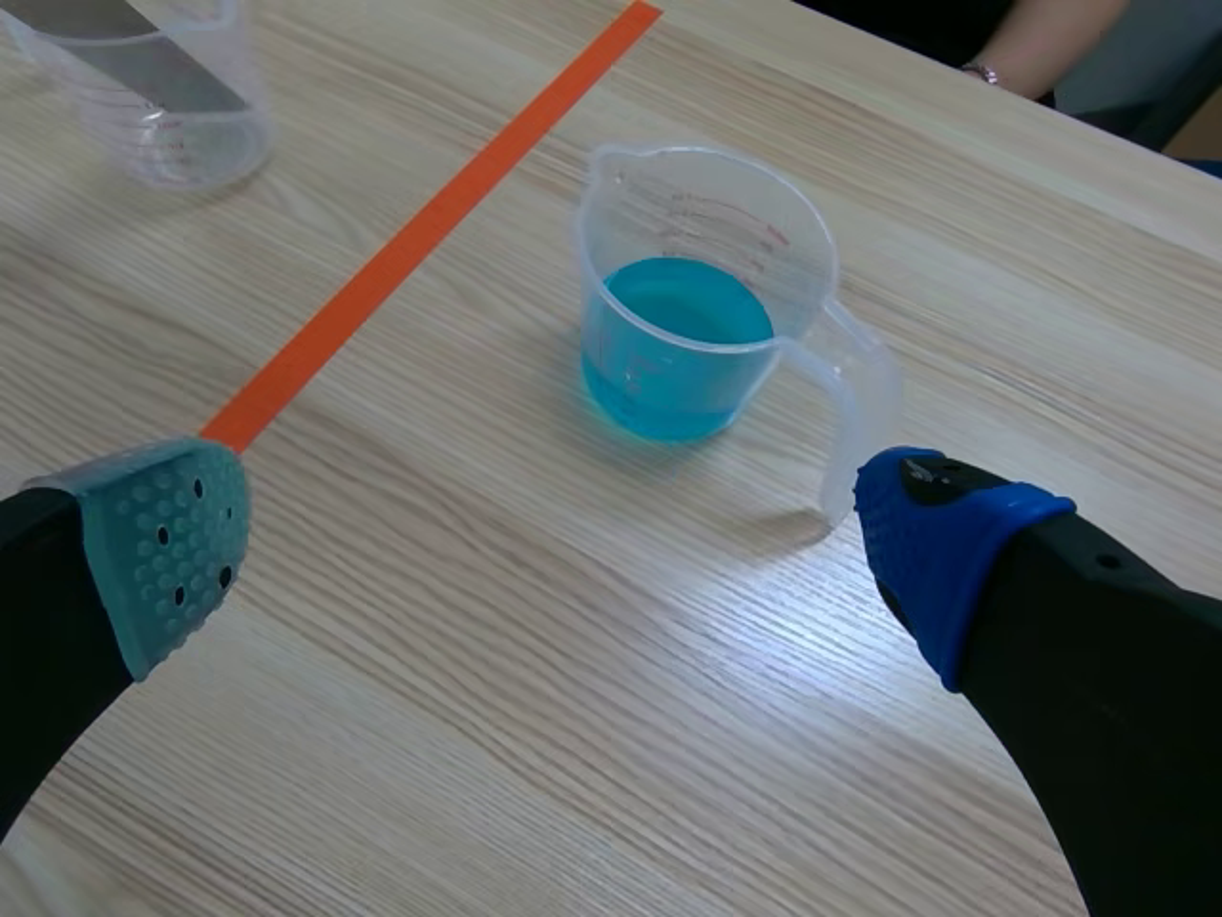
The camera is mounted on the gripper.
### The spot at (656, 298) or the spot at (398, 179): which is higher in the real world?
spot at (656, 298)

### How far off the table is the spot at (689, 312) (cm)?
2.0

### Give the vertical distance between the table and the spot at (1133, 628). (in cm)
21.6

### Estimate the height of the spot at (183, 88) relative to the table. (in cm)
5.9

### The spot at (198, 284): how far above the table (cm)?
0.0

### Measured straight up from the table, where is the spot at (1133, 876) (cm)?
20.4

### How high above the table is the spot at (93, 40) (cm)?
8.6

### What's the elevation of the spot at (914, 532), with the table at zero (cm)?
19.0

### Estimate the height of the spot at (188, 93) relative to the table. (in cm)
5.6

